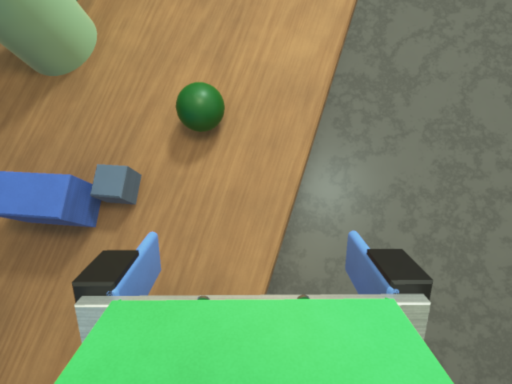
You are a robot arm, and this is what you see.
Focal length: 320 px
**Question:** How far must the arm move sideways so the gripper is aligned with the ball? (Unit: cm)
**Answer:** 4.3 cm left.

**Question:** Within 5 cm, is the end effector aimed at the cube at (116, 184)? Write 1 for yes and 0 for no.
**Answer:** 0

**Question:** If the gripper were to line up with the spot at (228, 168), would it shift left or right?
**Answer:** Left.

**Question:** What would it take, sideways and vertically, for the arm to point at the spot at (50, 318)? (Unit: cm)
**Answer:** 17.5 cm left; 10.6 cm down.

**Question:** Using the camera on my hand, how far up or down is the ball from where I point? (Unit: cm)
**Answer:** 6.9 cm up.

